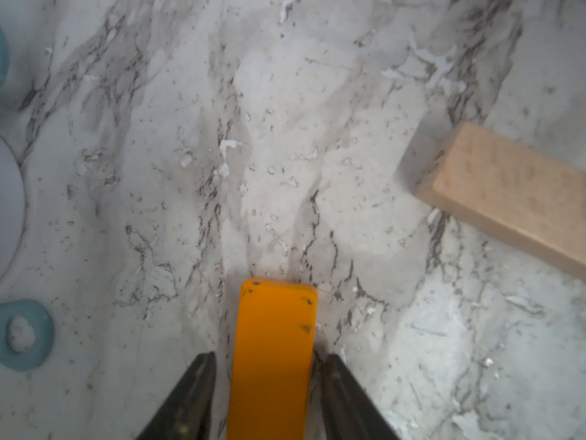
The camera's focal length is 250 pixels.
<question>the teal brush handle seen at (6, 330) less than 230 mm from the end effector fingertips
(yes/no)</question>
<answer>Yes.</answer>
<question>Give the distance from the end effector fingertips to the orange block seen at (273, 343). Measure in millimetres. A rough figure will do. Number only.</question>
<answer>23</answer>
